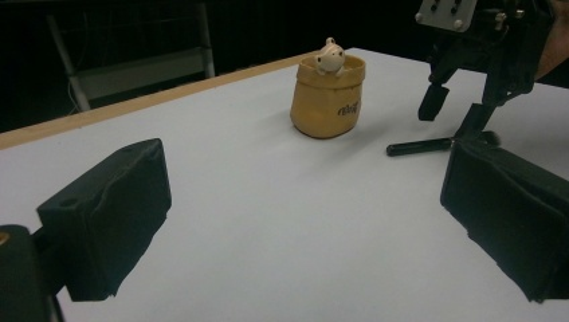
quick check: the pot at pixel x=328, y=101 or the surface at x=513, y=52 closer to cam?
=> The surface at x=513, y=52.
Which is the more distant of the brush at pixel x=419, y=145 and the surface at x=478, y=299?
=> The brush at pixel x=419, y=145.
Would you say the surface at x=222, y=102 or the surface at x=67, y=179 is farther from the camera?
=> The surface at x=222, y=102.
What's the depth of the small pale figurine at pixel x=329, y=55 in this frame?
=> 28.3 centimetres.
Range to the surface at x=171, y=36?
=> 187.3 centimetres.
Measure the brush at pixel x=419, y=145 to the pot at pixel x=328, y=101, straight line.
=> 10.9 centimetres.
